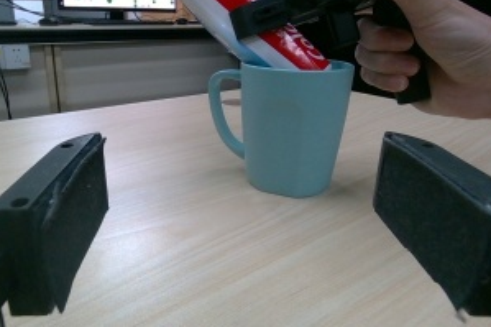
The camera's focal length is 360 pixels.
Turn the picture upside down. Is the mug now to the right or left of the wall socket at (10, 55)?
left
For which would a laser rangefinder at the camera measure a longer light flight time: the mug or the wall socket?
the wall socket
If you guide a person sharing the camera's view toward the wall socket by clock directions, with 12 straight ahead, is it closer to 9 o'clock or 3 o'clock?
9 o'clock
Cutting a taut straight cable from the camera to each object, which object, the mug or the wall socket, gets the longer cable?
the wall socket
